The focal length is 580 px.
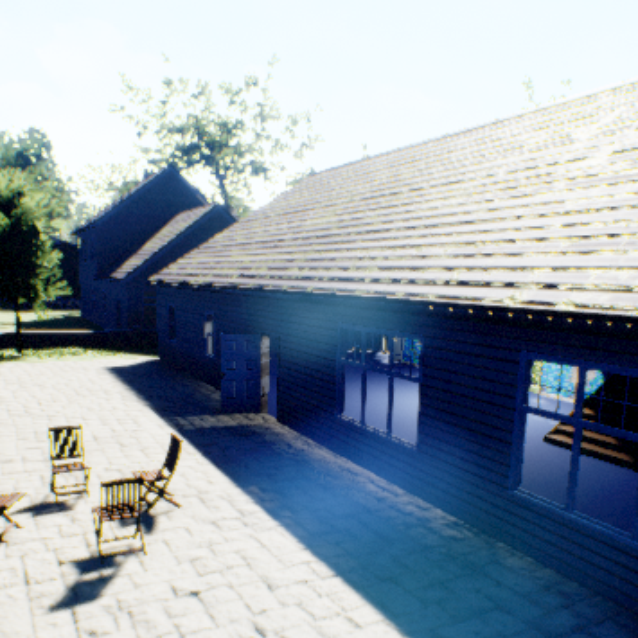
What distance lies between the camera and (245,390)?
1594 cm

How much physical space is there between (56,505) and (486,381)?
280 inches

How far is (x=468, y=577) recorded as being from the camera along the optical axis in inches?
277

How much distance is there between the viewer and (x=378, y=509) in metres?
9.25

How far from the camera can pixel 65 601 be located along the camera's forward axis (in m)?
6.41

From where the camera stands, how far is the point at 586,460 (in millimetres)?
12141

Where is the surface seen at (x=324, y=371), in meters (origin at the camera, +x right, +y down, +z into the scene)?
(0.13, 1.21, 12.78)

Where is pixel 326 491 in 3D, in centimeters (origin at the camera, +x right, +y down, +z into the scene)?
(13, 313, 1004)

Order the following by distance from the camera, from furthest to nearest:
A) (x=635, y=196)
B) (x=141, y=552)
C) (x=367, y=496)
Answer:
(x=367, y=496), (x=635, y=196), (x=141, y=552)

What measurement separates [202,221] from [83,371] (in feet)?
45.2

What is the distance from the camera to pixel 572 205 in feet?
29.7

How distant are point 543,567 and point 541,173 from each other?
699 cm

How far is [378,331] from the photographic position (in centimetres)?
1091

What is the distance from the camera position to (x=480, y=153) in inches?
544

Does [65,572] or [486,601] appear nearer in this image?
[486,601]

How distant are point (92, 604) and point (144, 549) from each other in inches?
50.7

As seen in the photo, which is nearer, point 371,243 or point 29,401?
point 371,243

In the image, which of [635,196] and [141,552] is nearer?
[141,552]

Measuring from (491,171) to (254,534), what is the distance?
879cm

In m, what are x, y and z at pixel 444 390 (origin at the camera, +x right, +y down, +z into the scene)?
(2.05, 1.20, 9.22)

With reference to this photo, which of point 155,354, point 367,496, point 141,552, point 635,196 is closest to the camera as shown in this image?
point 141,552

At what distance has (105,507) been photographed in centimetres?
786

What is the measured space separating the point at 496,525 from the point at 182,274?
1741 cm
